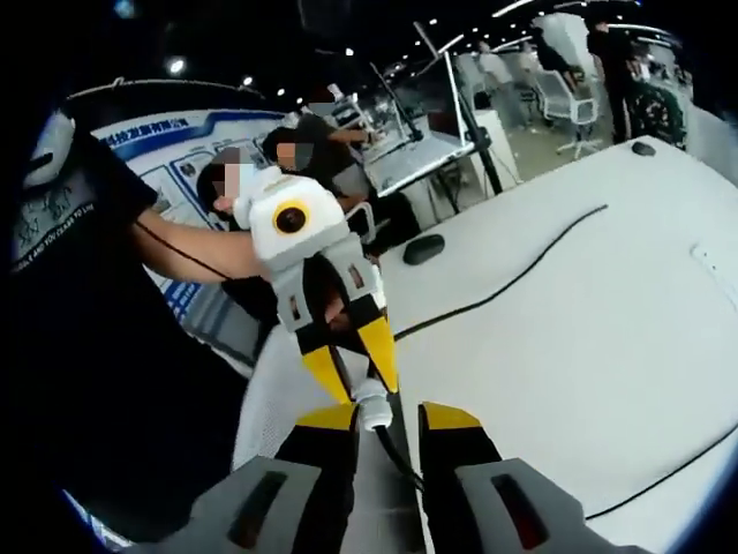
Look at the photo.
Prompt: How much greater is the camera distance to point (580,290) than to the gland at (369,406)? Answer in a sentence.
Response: That's about 5.5 inches.

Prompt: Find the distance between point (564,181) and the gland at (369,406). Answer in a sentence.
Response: My estimate is 25.7 inches.

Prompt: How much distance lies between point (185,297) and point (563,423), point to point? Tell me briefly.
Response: ~60.7 inches

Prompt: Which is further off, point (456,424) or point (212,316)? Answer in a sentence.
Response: My answer is point (212,316).

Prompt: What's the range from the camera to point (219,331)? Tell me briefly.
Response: Somewhere near 46.0 inches.

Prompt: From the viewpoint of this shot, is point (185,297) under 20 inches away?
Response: No

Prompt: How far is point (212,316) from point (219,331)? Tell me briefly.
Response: Looks like 3.8 inches.

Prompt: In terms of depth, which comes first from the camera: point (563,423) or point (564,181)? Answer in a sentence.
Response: Point (563,423) sits closer.

